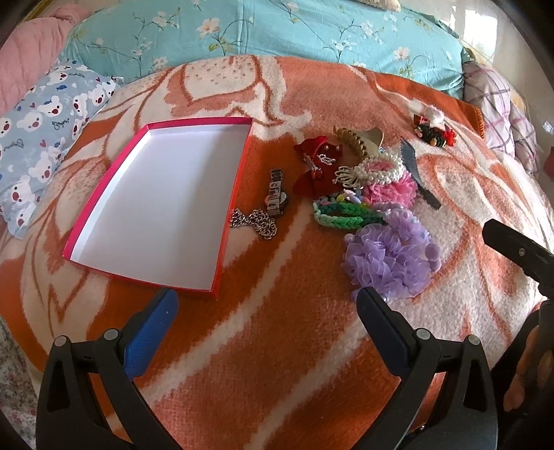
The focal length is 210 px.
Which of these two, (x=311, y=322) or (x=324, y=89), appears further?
(x=324, y=89)

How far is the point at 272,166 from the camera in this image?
0.308 m

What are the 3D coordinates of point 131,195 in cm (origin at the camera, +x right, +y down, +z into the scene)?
(-19.2, -4.5, 25.9)

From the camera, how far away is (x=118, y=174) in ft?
0.896

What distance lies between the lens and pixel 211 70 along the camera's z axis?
1.402 ft

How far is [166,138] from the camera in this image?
0.331 metres

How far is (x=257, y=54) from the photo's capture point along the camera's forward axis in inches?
17.31

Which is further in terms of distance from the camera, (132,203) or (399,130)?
(399,130)

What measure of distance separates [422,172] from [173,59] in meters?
0.658

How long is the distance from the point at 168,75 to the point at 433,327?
717 millimetres

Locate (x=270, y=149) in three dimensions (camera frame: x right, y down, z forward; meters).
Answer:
(0.007, -0.127, 0.334)

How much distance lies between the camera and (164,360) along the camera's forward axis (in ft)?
0.470

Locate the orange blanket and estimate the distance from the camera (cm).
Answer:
(277, 346), 15.7 cm

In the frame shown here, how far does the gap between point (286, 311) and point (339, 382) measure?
0.260ft

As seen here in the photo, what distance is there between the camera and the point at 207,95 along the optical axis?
16.16 inches

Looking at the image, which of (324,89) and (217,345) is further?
(324,89)

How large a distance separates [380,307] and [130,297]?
0.220 m

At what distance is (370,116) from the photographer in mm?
347
